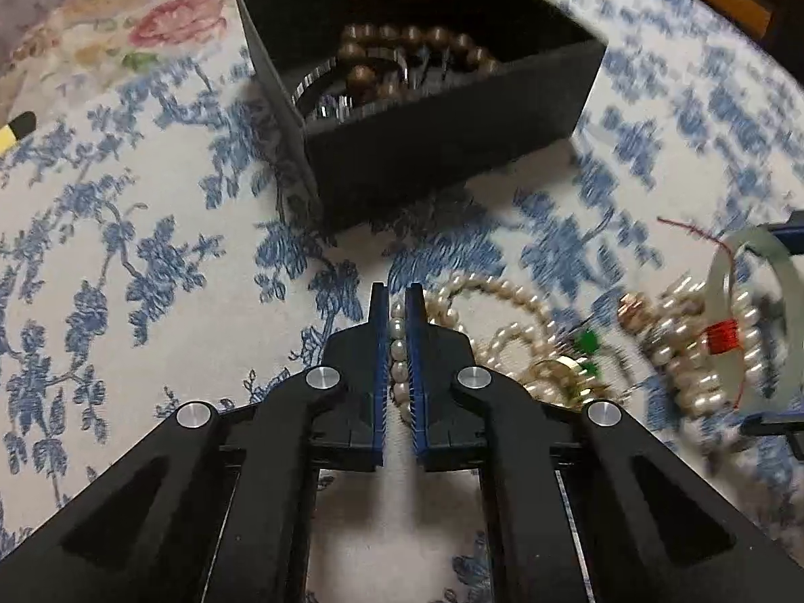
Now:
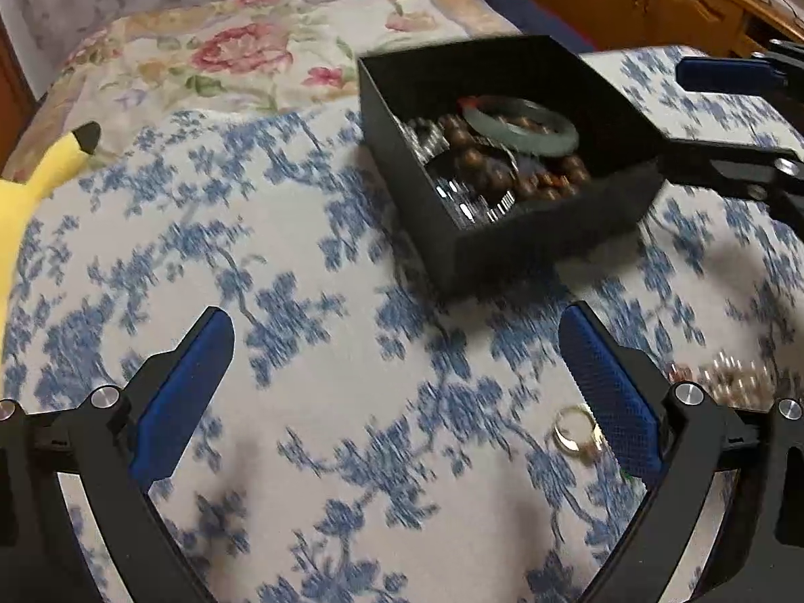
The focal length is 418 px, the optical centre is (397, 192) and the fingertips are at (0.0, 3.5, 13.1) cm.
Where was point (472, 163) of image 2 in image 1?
[360, 79]
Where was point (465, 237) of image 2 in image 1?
[314, 137]
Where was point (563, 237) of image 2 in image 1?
[459, 139]
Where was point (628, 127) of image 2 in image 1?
[541, 20]
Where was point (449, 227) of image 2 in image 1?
[298, 131]
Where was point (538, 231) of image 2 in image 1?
[418, 128]
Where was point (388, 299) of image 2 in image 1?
[269, 234]
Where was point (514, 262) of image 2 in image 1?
[410, 178]
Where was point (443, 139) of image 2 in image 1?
[333, 59]
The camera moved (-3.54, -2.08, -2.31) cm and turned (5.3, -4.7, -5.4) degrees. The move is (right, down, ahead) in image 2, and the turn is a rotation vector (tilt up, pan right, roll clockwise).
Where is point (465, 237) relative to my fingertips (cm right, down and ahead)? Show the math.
Same point in image 1: (314, 137)
Lens distortion: small
With the camera's turn undone = (314, 137) rotated by (-5.3, 4.7, 5.4) degrees = (353, 171)
Parallax in x = 353 - 465 = -112 px
Pixels from centre = 353 - 397 = -44 px
Depth = (focal length × move right - pixels from centre × move ahead) / parallax = (418 × (-3.54) - (-44) × (-2.31)) / (-112) = (-1479.72 - 101.64) / (-112) = -1581.36 / (-112) = 14.1 cm
Right of the camera = (x - centre x) × depth / focal length = (465 - 397) × 14.1 / 418 = 2.3 cm
Down from the camera = (y - centre y) × depth / focal length = (237 - 192) × 14.1 / 418 = 1.5 cm
Offset = (right, down, depth) - fingertips = (2.3, 1.5, 14.1) - (0.0, 3.5, 13.1) = (2.3, -2.0, 1.0) cm
Between the fingers? maybe
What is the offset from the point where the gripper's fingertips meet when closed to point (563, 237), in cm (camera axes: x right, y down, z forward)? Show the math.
Same point in image 1: (459, 139)
Lens distortion: too large to triangulate
Estimated depth ≈ 17.2 cm
Right of the camera ≈ 7.3 cm
Down from the camera ≈ 2.0 cm
Offset = (right, down, depth) - fingertips = (7.3, 2.0, 17.2) - (0.0, 3.5, 13.1) = (7.3, -1.5, 4.1) cm
Between the fingers? no
